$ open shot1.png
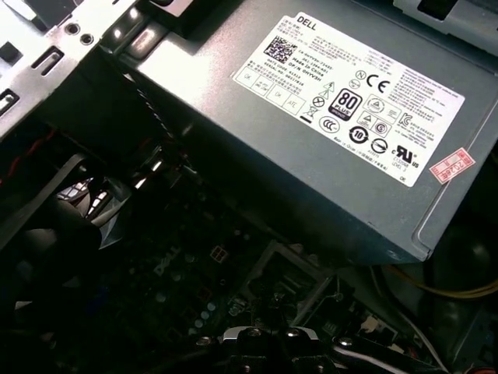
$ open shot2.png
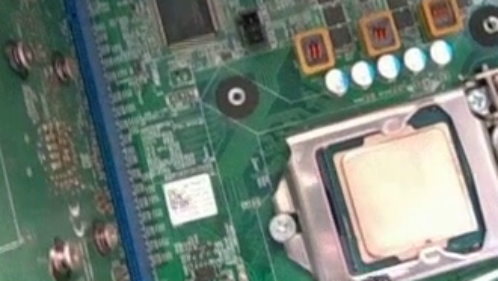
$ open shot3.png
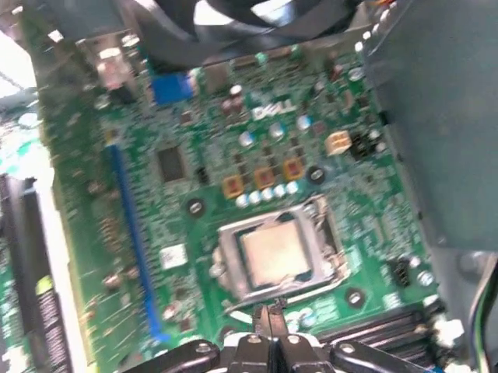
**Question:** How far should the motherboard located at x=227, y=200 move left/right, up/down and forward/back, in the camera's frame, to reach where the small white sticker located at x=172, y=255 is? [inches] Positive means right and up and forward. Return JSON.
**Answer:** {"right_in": -1.2, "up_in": -1.3, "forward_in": -0.2}

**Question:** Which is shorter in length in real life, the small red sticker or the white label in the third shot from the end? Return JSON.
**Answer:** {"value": "small red sticker"}

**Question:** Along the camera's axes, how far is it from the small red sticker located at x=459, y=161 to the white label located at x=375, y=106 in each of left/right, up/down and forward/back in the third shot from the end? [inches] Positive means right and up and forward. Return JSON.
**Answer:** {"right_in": -1.0, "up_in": 0.8, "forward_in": 0.3}

